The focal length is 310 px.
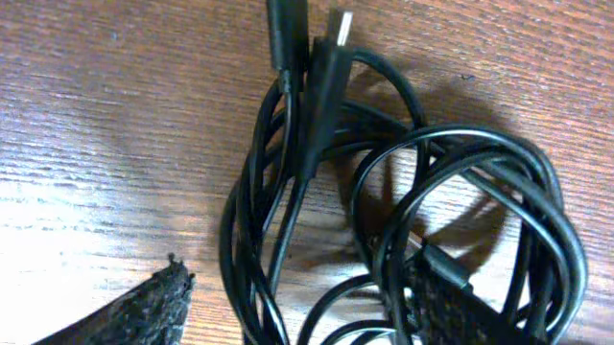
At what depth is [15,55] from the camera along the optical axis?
0.082 meters

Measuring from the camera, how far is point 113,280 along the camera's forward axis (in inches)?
4.12

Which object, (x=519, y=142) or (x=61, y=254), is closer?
(x=519, y=142)

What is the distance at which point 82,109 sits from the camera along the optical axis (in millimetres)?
88

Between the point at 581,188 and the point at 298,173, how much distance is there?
10.0 centimetres

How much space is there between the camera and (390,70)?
0.084 meters

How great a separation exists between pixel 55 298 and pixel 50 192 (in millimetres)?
40

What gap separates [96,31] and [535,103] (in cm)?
12.8

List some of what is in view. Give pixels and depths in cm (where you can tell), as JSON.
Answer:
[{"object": "cables", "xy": [321, 87]}, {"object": "bench", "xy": [87, 220], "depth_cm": 9.8}]

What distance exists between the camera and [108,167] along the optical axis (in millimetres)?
93

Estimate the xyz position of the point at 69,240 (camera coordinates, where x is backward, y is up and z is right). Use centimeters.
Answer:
(-9.9, -2.2, -7.7)

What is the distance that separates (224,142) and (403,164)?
0.056 metres

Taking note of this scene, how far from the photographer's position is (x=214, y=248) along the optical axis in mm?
104

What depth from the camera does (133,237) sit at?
101mm

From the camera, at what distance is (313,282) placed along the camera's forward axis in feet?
0.361

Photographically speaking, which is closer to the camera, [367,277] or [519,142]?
[519,142]

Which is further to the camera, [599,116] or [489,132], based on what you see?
[599,116]

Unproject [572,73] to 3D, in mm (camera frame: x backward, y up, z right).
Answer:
(-93, 30, 80)
